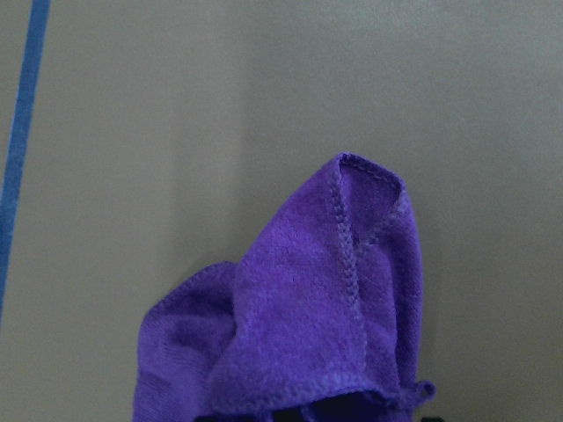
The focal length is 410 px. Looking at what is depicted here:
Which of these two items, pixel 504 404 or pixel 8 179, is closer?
pixel 504 404

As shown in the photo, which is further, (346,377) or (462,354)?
(462,354)

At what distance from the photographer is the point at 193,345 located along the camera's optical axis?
0.180 meters

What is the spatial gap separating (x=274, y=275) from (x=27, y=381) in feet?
0.492

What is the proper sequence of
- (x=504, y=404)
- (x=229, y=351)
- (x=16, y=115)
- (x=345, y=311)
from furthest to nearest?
(x=16, y=115), (x=504, y=404), (x=345, y=311), (x=229, y=351)

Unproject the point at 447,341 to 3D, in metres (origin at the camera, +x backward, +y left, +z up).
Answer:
(-0.187, -0.076, -0.061)

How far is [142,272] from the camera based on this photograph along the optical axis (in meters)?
0.201

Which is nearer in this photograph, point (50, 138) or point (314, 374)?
point (314, 374)

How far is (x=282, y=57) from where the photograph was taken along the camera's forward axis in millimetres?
192

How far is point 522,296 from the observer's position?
184mm

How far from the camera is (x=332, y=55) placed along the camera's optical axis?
18.9 cm

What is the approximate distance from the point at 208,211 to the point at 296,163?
0.048 m

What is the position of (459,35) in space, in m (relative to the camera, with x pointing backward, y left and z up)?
(-0.184, -0.080, 0.079)

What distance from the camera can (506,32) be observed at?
18.2 centimetres

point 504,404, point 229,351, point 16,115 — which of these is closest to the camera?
point 229,351

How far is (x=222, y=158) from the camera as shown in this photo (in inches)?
7.70

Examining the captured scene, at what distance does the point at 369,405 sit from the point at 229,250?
9.1cm

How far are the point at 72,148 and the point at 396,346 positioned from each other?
0.594ft

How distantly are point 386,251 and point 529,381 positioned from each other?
0.297 ft

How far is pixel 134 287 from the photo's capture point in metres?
0.201

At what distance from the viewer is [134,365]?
20.2 cm

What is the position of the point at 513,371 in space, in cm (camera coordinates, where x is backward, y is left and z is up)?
(-18.5, -10.5, -7.4)

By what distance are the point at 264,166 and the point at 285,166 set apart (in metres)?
0.010
